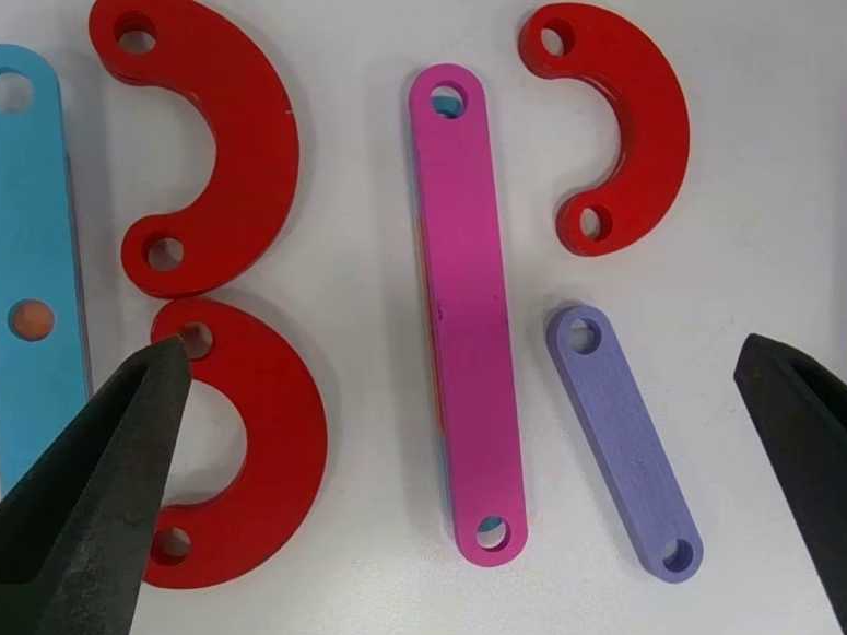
longest side of the purple strip located at (622, 438):
8.8 cm
the purple strip located at (622, 438) width, estimated:
2.0 cm
the pink strip located at (470, 318) to the blue strip located at (21, 261) straight line:
10.8 cm
lens-to-blue strip located at (21, 261) distance:
15.7 cm
